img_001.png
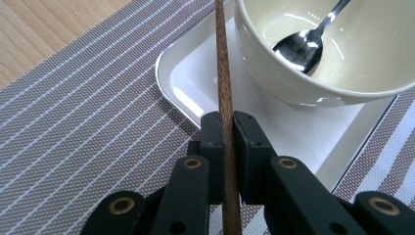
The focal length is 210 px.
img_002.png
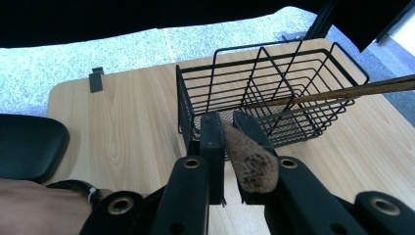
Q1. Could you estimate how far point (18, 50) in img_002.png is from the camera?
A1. about 127.4 cm

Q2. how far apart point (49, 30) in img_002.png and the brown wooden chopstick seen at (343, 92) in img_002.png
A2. about 124.4 cm

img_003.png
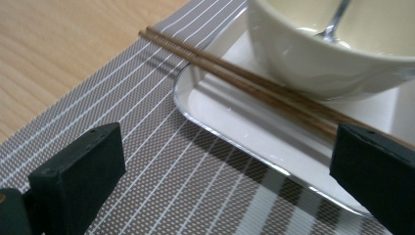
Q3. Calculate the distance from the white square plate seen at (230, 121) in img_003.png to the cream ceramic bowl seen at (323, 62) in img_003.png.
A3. about 6.7 cm

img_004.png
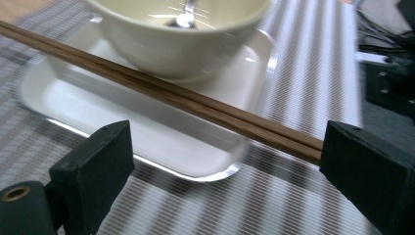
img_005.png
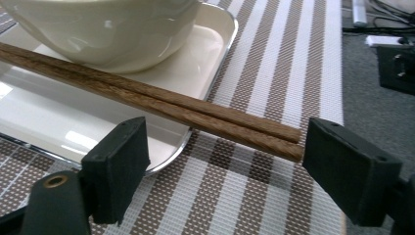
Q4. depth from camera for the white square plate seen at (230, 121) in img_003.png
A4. about 14.9 cm

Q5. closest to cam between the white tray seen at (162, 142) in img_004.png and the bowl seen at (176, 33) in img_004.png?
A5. the bowl

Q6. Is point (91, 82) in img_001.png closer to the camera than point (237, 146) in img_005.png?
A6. no

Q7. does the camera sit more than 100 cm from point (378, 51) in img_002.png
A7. yes

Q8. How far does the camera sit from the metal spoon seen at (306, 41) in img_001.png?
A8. about 15.1 cm

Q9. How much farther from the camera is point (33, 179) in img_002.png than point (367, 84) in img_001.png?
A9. 12.3 cm

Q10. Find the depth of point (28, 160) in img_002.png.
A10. about 27.3 cm

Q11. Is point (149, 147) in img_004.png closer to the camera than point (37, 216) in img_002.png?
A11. yes

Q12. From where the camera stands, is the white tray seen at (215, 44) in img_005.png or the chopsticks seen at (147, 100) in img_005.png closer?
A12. the chopsticks

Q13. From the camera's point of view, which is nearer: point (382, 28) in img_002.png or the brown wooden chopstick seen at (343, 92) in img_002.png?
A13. the brown wooden chopstick seen at (343, 92) in img_002.png

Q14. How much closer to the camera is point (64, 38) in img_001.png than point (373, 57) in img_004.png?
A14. 98.7 cm

